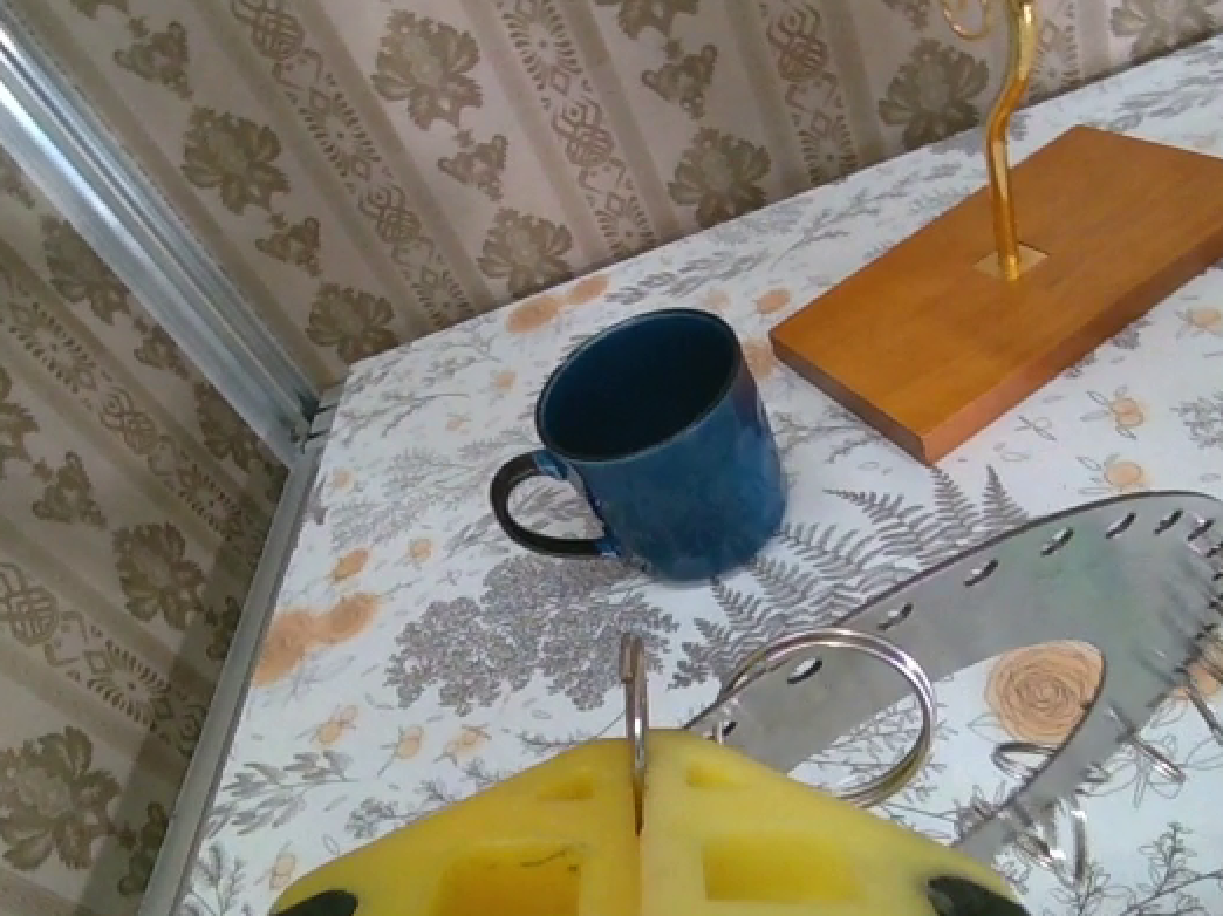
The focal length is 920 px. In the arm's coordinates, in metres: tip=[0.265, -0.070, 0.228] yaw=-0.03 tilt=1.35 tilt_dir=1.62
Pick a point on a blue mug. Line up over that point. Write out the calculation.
Blue mug: pixel (650, 420)
Where the gripper would land: below the image
Offset right in the image ~ -0.051 m
Offset up in the image ~ 0.279 m
Image right, in the arm's axes = (cos(yaw), sin(yaw)) = (cos(-0.03), sin(-0.03)) = (1.000, -0.030)
Image up, in the arm's axes = (-sin(yaw), cos(yaw)) = (0.030, 1.000)
Move = offset right * image right + offset up * image up = -0.051 * (1.000, -0.030) + 0.279 * (0.030, 1.000) = (-0.043, 0.281) m
Goal = tip + move = (0.265, -0.070) + (-0.043, 0.281) = (0.222, 0.211) m
Distance to move = sqrt((-0.043)**2 + 0.281**2) = 0.284 m
Lined up before moving (within 0.02 m)? 0.284 >= 0.02, so no
